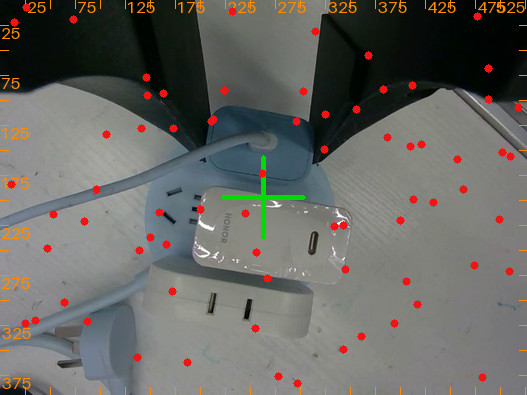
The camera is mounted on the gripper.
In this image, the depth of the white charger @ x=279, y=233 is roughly 4.5 inches.
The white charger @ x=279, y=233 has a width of 1.1 inches.
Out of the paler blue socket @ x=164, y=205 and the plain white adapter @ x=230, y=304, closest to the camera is the plain white adapter.
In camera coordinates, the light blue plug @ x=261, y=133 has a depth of 4.8 inches.
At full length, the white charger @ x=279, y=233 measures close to 2.1 inches.
